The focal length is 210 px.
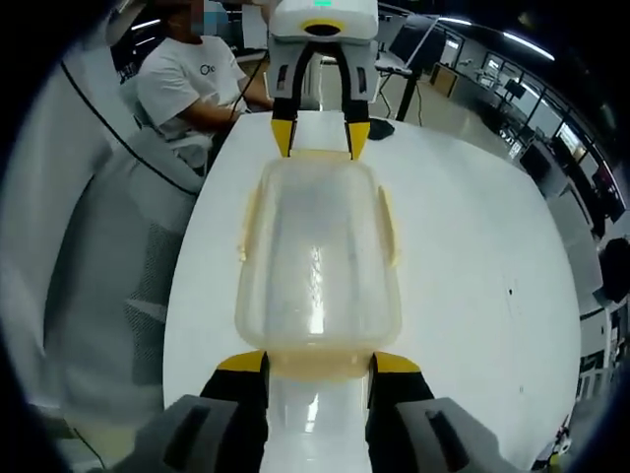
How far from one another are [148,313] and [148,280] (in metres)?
0.053

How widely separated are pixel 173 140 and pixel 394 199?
0.797 metres

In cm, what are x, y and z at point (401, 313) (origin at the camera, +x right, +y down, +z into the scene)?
(11.3, 8.3, 25.0)

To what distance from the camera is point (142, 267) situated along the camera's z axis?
23.8 centimetres

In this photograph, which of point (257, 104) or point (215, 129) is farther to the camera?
point (257, 104)

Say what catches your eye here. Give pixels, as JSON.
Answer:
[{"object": "person", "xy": [193, 80]}]

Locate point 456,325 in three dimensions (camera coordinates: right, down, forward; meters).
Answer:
(0.208, 0.111, 0.241)

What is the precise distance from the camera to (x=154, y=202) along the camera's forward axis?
258 millimetres

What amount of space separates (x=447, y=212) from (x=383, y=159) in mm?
170

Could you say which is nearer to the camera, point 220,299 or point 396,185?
point 220,299

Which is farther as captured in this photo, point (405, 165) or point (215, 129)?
point (215, 129)

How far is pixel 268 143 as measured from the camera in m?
0.396

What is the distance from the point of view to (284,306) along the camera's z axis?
163mm

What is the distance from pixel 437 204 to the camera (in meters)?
0.341

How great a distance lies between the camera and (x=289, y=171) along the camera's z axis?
20.6 cm

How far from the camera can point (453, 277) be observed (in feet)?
0.905

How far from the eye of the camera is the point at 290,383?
20.7 centimetres

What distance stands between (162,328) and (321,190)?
0.317 m
